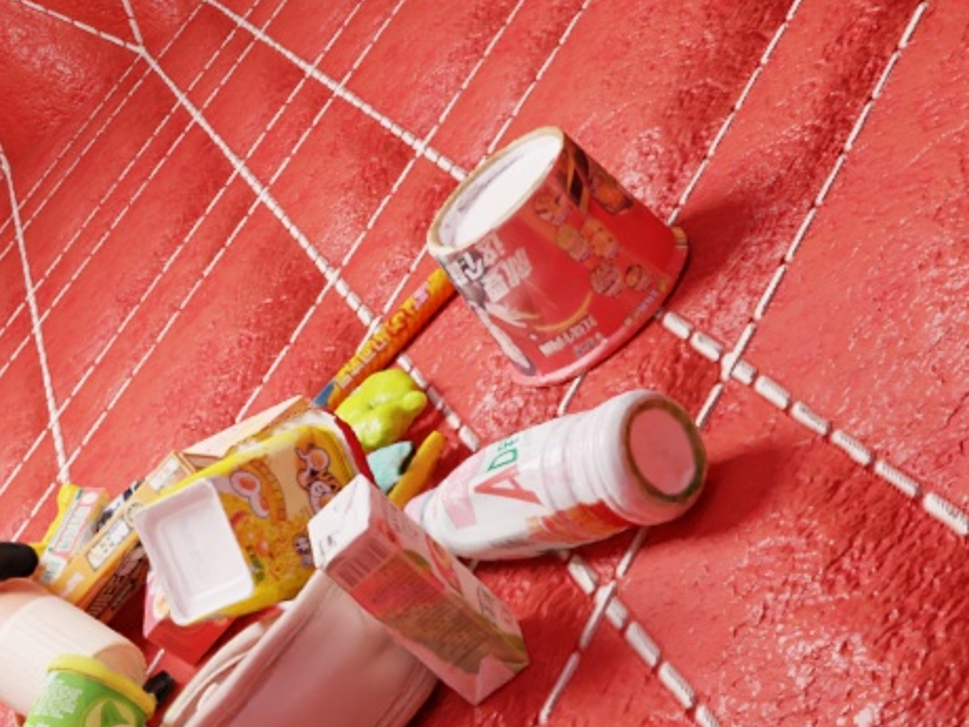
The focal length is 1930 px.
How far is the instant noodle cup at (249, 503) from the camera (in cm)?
116.5
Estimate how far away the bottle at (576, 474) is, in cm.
103.5
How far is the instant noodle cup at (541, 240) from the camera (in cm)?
119.4
